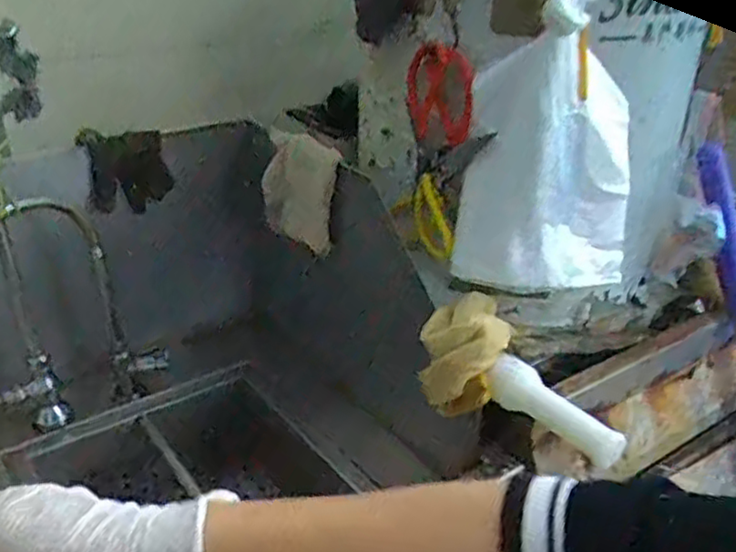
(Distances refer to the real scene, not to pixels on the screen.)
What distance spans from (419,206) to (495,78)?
16.6 cm

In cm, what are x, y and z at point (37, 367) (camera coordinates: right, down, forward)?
(-42.4, 11.7, 89.4)

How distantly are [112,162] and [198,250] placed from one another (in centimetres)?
17.4

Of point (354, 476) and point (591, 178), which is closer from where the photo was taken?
point (591, 178)

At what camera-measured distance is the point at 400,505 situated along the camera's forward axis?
1.051ft

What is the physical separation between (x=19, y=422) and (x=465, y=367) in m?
0.589

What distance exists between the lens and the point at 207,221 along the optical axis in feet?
3.415

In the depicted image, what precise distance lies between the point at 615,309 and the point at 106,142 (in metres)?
0.713

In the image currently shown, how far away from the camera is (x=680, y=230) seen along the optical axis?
83.6 cm

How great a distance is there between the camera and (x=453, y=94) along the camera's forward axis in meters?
0.743

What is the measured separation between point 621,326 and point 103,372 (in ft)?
2.336

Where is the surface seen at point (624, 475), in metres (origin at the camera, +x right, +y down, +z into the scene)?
(0.314, 0.244, 0.864)

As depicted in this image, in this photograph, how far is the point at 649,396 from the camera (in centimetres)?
89.3

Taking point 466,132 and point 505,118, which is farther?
point 505,118

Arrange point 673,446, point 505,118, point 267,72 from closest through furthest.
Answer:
point 505,118
point 673,446
point 267,72

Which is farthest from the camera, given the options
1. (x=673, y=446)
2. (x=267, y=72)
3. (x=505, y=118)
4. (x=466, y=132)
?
(x=267, y=72)

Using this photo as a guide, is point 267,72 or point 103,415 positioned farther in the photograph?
point 267,72

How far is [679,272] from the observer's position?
91.6 cm

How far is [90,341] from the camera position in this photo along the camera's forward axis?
0.969 metres

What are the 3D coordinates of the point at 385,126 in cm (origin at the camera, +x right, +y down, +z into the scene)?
(2.2, -18.3, 86.2)

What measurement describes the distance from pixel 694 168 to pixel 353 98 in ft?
1.517

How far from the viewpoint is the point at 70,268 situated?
36.57 inches

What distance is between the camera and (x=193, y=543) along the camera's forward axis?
31.2cm
